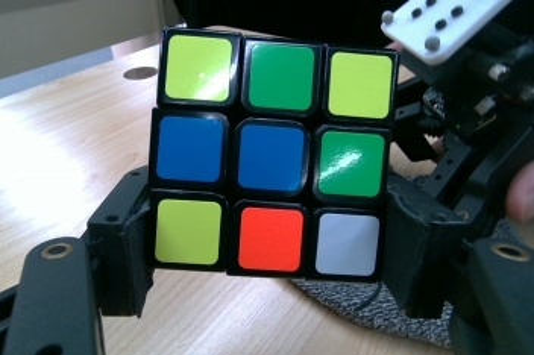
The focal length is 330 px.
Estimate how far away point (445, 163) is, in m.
0.17
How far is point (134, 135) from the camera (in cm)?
33.5
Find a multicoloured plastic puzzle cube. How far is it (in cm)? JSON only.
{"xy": [272, 117], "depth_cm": 8.6}
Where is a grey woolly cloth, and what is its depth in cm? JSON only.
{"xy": [342, 298], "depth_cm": 17.8}
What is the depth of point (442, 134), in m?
0.20
